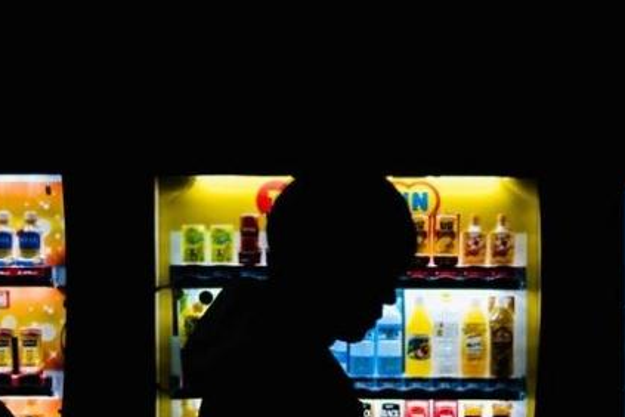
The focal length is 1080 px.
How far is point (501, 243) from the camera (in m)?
3.58
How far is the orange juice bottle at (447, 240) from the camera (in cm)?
353.3
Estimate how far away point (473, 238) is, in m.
3.58
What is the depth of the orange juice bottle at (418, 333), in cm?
368.0
